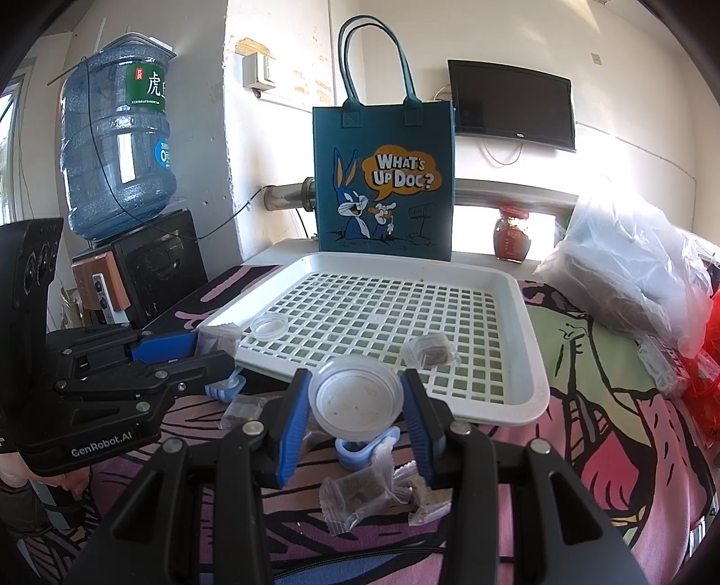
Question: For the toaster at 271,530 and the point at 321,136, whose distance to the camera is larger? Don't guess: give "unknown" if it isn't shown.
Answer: unknown

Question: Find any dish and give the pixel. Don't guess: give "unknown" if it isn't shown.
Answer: 269,325

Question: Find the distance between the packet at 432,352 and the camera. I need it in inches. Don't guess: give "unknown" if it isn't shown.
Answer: 8.4 inches.

